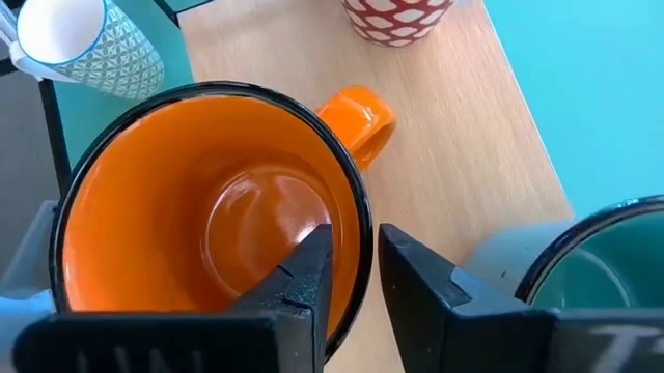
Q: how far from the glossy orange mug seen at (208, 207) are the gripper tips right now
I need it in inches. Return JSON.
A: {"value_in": 3.6}
